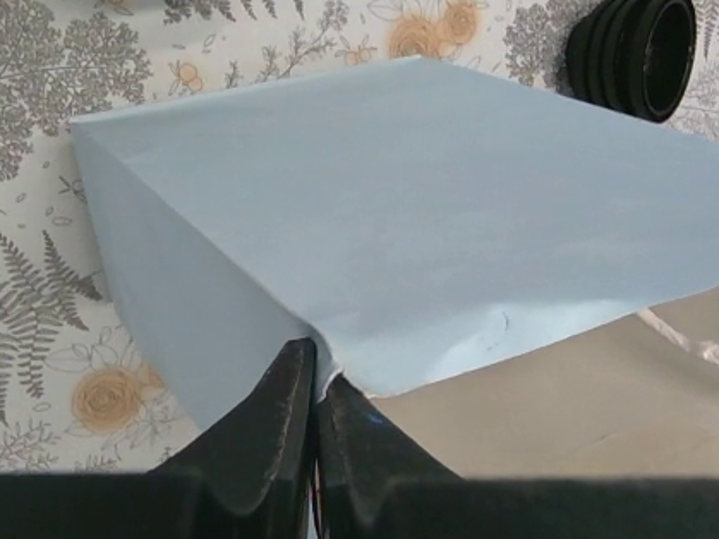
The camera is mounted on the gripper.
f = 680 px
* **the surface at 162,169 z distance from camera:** 9.9 inches.
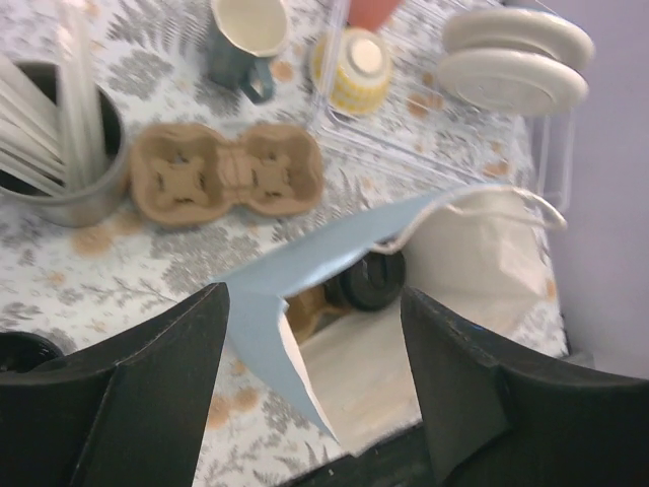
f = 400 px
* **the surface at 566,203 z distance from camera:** 28.5 inches.
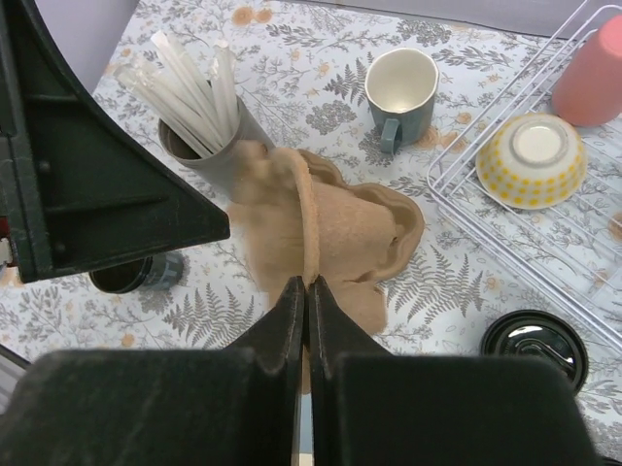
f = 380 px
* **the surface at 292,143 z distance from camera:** 22.6 inches.
